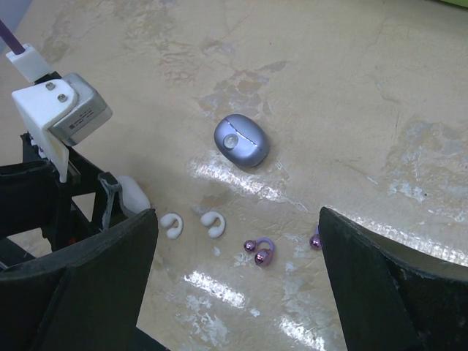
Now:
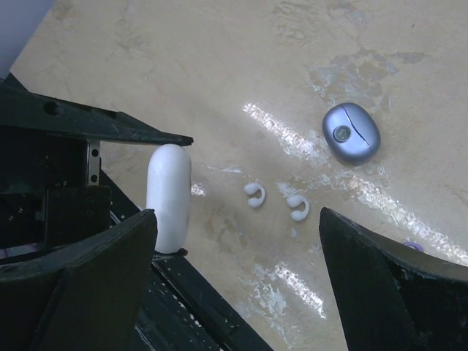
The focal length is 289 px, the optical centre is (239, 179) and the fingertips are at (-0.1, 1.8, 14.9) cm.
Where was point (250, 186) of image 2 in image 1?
[165, 218]
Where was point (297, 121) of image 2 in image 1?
[198, 146]
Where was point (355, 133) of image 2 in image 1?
[241, 137]
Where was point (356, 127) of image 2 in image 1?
[241, 132]
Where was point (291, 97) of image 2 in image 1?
[188, 127]
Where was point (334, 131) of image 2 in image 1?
[224, 142]
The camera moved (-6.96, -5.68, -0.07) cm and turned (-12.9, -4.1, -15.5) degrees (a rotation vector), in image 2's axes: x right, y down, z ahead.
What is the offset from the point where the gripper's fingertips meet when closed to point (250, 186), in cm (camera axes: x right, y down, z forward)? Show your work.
Match in image 1: (165, 218)
Lens distortion: small
With the camera's turn undone = (165, 218) rotated by (12.9, 4.1, 15.5) degrees = (187, 135)
Disparity in x = 187 − 250 = -63 px
Pixels from centre = 187 − 239 = -52 px
Depth = (focal length × move right − pixels from centre × move ahead) / disparity = (289 × (-6.96) − (-52) × (-0.07)) / (-63) = (-2011.44 − 3.64) / (-63) = -2015.08 / (-63) = 32.0 cm
Right of the camera = (x − centre x) × depth / focal length = (250 − 239) × 32.0 / 289 = 1.2 cm
Down from the camera = (y − centre y) × depth / focal length = (186 − 179) × 32.0 / 289 = 0.8 cm
Offset = (right, down, depth) − fingertips = (1.2, 0.8, 32.0) − (-0.1, 1.8, 14.9) = (1.3, -1.0, 17.1) cm
Would closing now pinch that exact spot? no
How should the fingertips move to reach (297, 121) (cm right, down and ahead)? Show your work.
Match in image 1: (198, 146)
Lens distortion: small
With the camera's turn undone = (198, 146) rotated by (12.9, 4.1, 15.5) degrees = (237, 71)
Disparity in x = 237 − 297 = -60 px
Pixels from centre = 237 − 239 = -2 px
Depth = (focal length × move right − pixels from centre × move ahead) / disparity = (289 × (-6.96) − (-2) × (-0.07)) / (-60) = (-2011.44 − 0.14) / (-60) = -2011.58 / (-60) = 33.5 cm
Right of the camera = (x − centre x) × depth / focal length = (297 − 239) × 33.5 / 289 = 6.7 cm
Down from the camera = (y − centre y) × depth / focal length = (121 − 179) × 33.5 / 289 = -6.7 cm
Offset = (right, down, depth) − fingertips = (6.7, -6.7, 33.5) − (-0.1, 1.8, 14.9) = (6.8, -8.5, 18.6) cm
Would closing now pinch that exact spot? no
